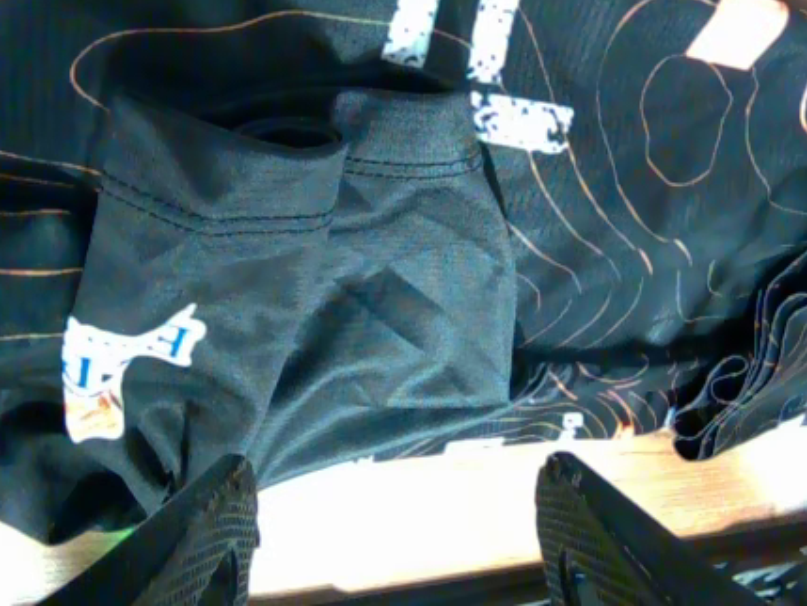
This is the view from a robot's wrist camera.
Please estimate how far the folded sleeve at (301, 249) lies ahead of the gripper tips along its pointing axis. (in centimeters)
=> 5.1 cm
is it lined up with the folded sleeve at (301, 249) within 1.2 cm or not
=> No
